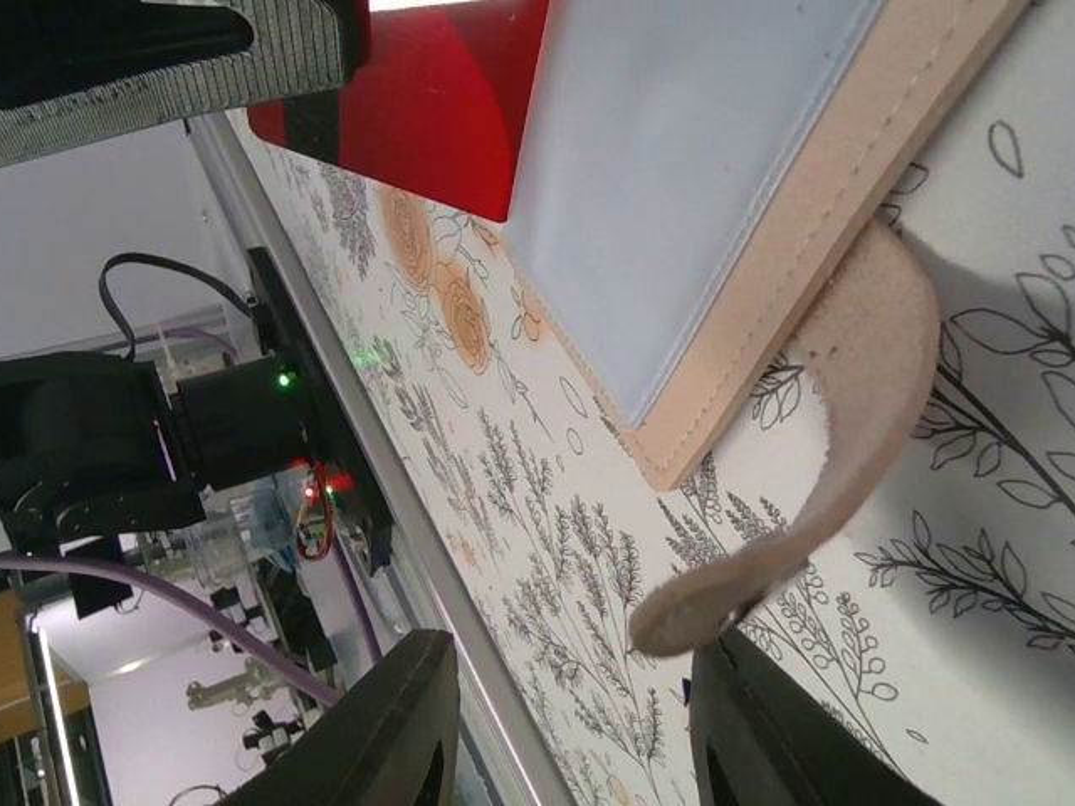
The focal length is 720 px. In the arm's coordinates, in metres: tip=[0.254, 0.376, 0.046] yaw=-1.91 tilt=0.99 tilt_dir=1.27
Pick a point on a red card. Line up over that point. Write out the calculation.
Red card: at (420, 126)
Going straight down, the gripper lands at: (789, 561)
Error right in the picture ≈ -0.073 m
Error up in the picture ≈ 0.060 m
Picture right, in the arm's axes = (cos(yaw), sin(yaw)) = (cos(-1.91), sin(-1.91)) = (-0.333, -0.943)
Picture up, in the arm's axes = (-sin(yaw), cos(yaw)) = (0.943, -0.333)
Move = error right * picture right + error up * picture up = -0.073 * (-0.333, -0.943) + 0.060 * (0.943, -0.333) = (0.081, 0.049) m
Target = tip + move = (0.254, 0.376) + (0.081, 0.049) = (0.335, 0.425) m
Length of the move = sqrt(0.081^2 + 0.049^2) = 0.095 m
Lined up to begin with (within 0.02 m)? 0.095 >= 0.02, so no
